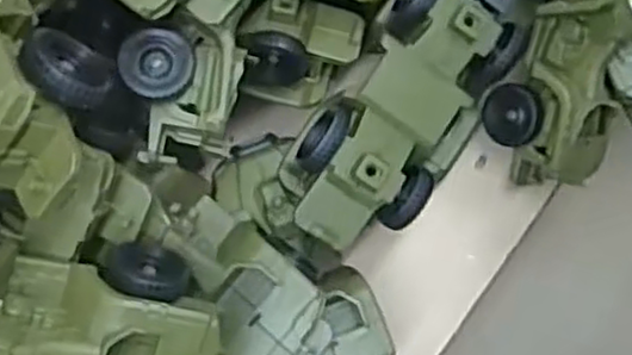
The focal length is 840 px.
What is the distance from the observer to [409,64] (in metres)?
0.533

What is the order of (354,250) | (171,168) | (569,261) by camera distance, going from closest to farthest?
1. (171,168)
2. (354,250)
3. (569,261)

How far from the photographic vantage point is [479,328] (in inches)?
56.25

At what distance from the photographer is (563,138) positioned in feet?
1.893

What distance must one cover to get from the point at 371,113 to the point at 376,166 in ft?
0.119

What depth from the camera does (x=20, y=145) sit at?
1.241ft

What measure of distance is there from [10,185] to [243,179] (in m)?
0.216

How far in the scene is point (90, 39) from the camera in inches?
21.47

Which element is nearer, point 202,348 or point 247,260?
point 202,348

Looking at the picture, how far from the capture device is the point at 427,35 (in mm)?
535

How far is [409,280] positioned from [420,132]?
139mm

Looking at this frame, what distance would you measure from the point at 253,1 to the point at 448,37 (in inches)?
4.98

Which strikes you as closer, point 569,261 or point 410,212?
point 410,212

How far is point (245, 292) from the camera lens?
1.743ft

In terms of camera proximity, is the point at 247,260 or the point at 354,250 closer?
the point at 247,260

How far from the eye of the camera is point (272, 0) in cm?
54.1

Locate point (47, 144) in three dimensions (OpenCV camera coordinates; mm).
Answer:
(-124, -15, 383)

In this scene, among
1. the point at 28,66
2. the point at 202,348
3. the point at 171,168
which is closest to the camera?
the point at 28,66

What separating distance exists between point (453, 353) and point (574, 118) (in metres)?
0.948

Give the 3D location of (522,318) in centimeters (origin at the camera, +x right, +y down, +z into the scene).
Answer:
(33.2, 22.6, 138.0)

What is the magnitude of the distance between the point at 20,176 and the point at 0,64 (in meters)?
0.058

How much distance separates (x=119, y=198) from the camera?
0.474 m

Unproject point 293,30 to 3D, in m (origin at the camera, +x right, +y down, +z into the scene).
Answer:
(-0.015, -0.097, 0.544)
